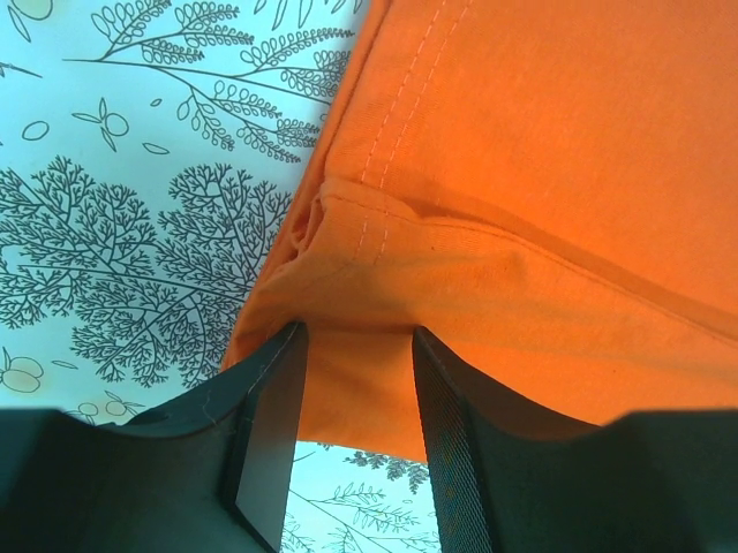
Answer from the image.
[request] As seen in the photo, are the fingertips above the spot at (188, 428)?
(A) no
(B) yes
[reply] B
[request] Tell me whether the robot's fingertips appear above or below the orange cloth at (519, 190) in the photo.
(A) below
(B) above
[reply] A
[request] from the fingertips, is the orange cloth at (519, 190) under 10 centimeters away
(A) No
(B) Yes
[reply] B
